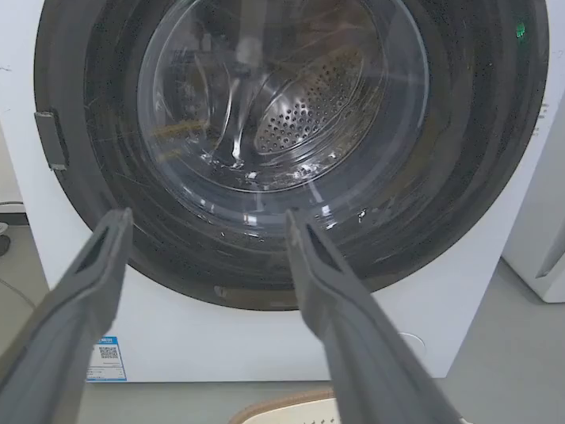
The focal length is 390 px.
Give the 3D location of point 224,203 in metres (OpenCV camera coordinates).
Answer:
(-0.075, -0.010, 0.487)

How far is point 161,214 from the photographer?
43.8 centimetres

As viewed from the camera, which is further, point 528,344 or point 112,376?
point 528,344

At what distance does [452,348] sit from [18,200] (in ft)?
3.445

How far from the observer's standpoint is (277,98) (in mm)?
440

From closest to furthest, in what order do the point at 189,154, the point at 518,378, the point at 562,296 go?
the point at 189,154, the point at 518,378, the point at 562,296

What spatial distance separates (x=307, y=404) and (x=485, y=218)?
0.318m

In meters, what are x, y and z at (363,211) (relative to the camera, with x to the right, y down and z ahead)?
(0.091, -0.001, 0.475)

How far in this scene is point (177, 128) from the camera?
0.431 metres

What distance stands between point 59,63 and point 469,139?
405 mm

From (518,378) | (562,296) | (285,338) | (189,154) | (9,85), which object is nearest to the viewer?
(9,85)

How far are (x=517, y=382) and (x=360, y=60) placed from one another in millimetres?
627

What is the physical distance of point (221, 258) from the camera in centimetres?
46.5

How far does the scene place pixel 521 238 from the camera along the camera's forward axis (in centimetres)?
93.3

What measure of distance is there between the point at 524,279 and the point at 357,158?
0.661 m

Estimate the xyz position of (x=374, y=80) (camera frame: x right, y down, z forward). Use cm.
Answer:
(9.8, -14.4, 43.7)

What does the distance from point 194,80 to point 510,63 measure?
0.302 m

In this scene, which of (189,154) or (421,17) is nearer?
(421,17)

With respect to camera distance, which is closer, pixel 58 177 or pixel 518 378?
pixel 58 177

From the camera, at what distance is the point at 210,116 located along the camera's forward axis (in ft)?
1.429

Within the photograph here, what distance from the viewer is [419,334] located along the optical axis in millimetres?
616

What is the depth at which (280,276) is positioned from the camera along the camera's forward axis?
476 millimetres

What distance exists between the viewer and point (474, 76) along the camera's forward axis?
386 mm
